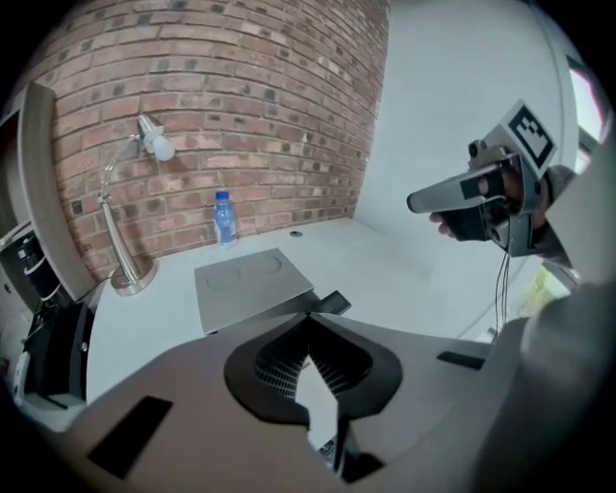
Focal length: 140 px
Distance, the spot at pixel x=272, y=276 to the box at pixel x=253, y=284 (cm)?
5.0
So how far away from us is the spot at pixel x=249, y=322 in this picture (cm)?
23.0
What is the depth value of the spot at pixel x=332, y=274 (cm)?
45.8
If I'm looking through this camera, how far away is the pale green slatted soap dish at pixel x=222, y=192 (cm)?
not in this picture
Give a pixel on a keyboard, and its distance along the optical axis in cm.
can't see any keyboard
